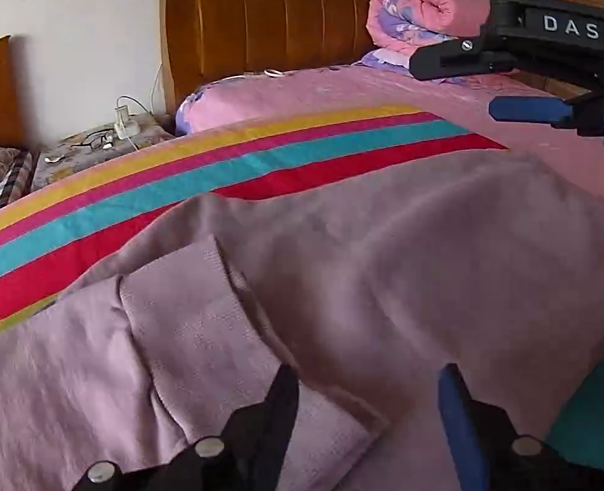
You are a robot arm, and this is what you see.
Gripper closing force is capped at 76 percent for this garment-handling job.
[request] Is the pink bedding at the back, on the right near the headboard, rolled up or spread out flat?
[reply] Rolled up
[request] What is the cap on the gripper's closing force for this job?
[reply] The closing force is capped at 76 percent.
[request] Pick the farther one: point x=140, y=208 or the striped blanket at x=261, y=166. Return JSON.
[reply] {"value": "striped blanket at x=261, y=166"}
[request] Length of the straight line joining point x=235, y=57 and the striped blanket at x=261, y=166 in centimetres? Return JSON.
[reply] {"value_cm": 114.1}
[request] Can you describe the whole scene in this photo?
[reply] A mauve garment with a ribbed edge lies in front of dark gripper fingers, on a surface with colourful stripes. Behind it is a bed with pink bedding and a brown headboard, next to a pale wall. A small surface with cords and a white plug or adapter is at the left.
[request] Compare point x=200, y=175 with point x=583, y=179: which one is closer to the camera? Return JSON.
[reply] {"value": "point x=200, y=175"}
[request] Estimate the camera's range to point x=472, y=30. [centimetres] Return JSON.
[reply] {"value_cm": 120.1}
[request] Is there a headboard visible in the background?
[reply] Yes, there is.
